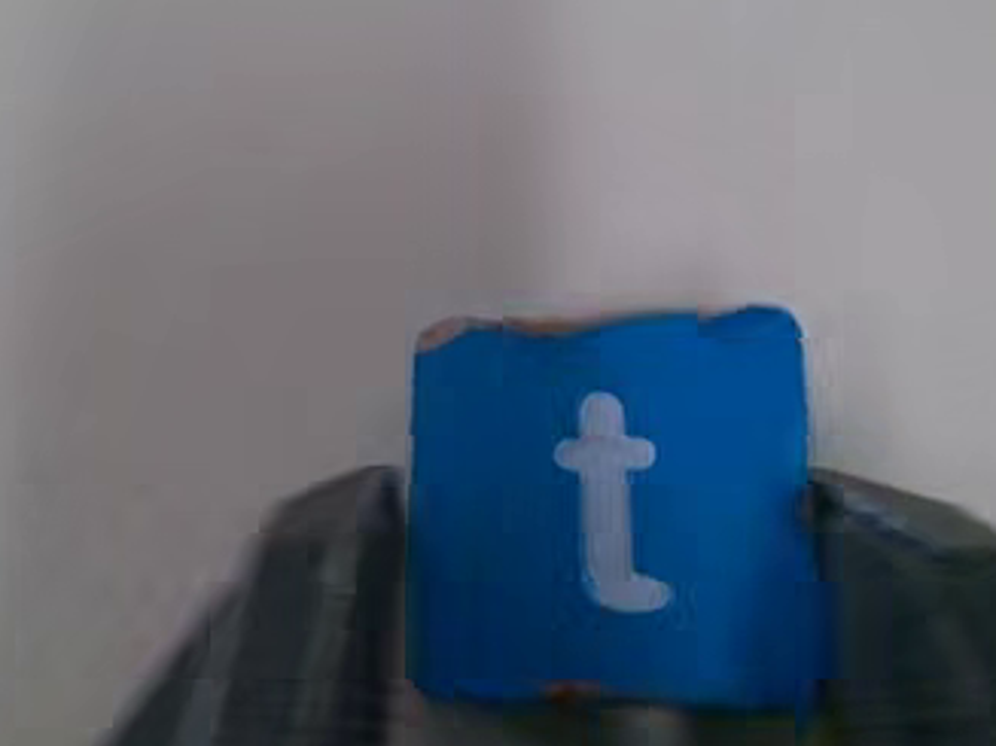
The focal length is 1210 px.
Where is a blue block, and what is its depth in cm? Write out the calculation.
Pixel: (610, 543)
Edge pixels: (412, 524), (796, 509)
Apparent size = √((796 − 412)² + (524 − 509)²) = 384 px
Actual size ≈ 3.1 cm
Depth = focal length × actual size / apparent size = 1210 × 3.1 / 384 = 9.8 cm
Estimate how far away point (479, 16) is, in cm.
11.6
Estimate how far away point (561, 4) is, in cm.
11.6
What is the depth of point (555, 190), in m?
0.109
